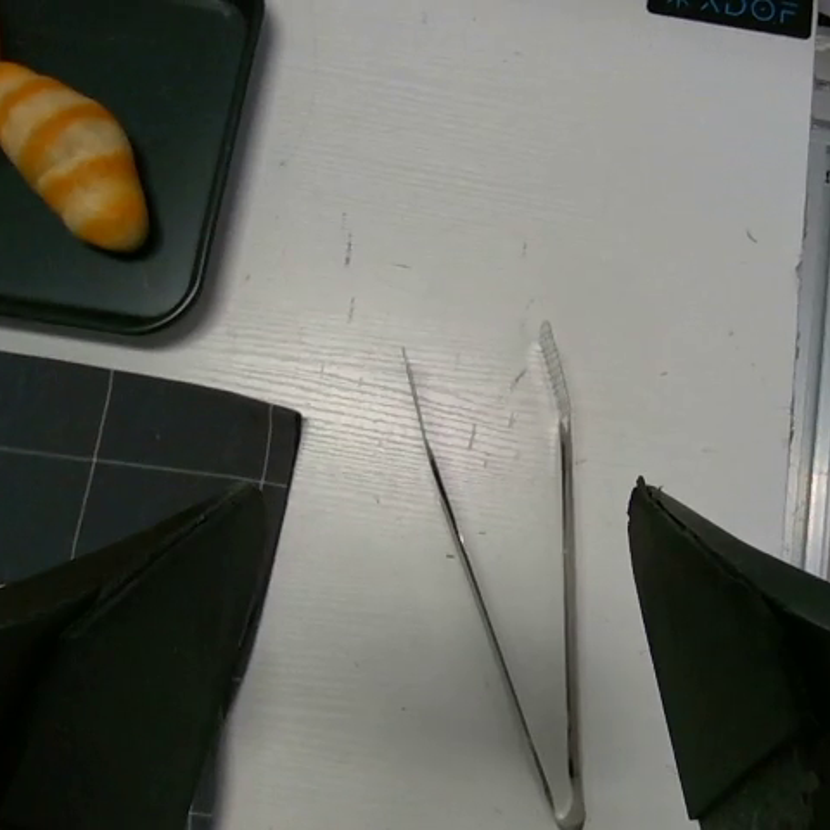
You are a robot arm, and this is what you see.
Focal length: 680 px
To slide the black tray seen at (165, 61) toward the centre of the photo, which side of it should you push on, left or right?
Answer:
left
Suppose a fan blew on the black tray seen at (165, 61) from the side that faces away from the centre of the picture. Which way would it get pushed, right or left?
Answer:
right
